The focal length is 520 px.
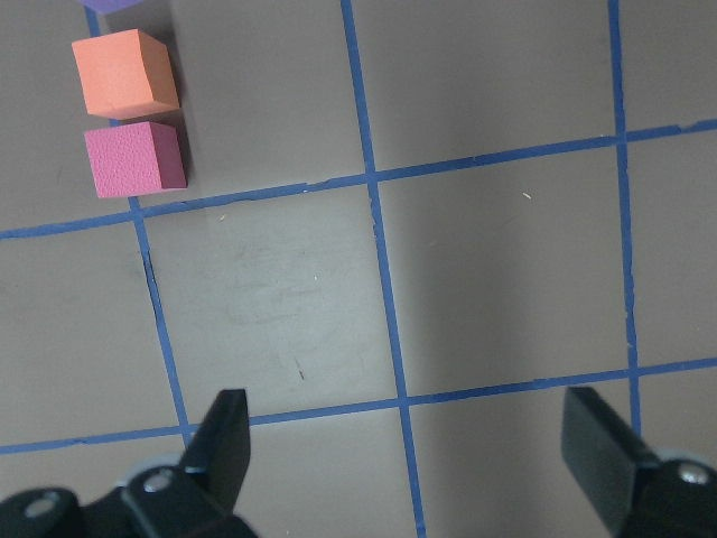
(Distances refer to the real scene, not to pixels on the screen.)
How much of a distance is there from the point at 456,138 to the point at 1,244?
18.71 inches

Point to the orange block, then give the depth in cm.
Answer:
[124,74], 45.1 cm

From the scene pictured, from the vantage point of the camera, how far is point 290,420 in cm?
56.6

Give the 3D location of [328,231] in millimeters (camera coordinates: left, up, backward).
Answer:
(39, 36, -524)

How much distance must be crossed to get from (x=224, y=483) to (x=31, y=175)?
52.6 centimetres

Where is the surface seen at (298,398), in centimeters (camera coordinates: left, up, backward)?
(7.4, -14.1, -56.1)

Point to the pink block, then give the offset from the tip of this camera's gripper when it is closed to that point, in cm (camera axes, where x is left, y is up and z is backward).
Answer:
(134,159), offset (21.6, 13.3, -30.1)

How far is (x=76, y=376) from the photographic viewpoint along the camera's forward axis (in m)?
0.564

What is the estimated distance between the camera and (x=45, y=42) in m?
0.501

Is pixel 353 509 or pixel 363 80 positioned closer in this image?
pixel 363 80

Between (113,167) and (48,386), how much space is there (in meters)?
0.271

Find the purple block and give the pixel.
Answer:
(112, 5)

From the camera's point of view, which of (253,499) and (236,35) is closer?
(236,35)

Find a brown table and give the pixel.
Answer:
(504, 280)

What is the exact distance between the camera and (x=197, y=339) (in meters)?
0.551

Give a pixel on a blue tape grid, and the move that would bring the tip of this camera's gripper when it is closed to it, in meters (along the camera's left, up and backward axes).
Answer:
(380,223), offset (-0.001, 0.082, -0.362)

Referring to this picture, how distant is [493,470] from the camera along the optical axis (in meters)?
0.569

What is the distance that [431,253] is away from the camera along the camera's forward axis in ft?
1.723

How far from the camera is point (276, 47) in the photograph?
0.493 m

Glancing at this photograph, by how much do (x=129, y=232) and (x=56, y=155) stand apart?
0.103 meters

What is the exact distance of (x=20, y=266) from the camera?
21.36 inches

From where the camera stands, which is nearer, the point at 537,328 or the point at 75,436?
the point at 537,328
